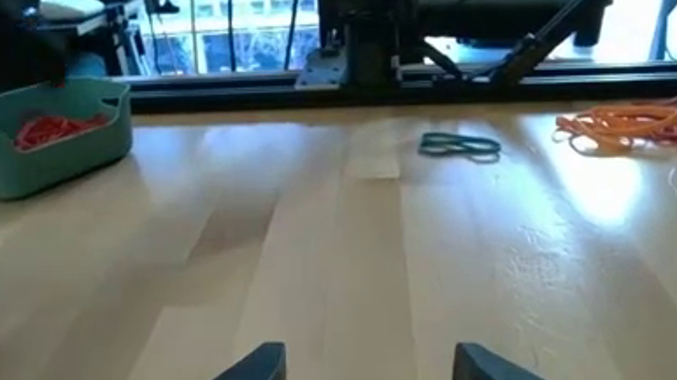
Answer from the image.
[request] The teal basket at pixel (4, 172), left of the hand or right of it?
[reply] Left
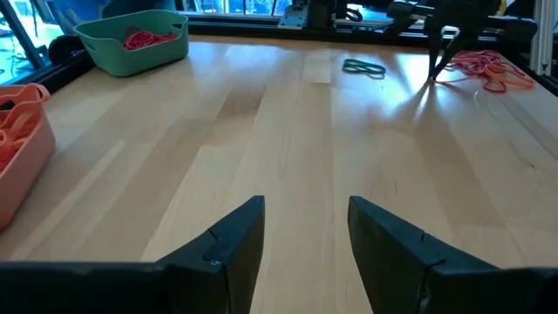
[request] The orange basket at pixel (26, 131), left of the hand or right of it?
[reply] Left
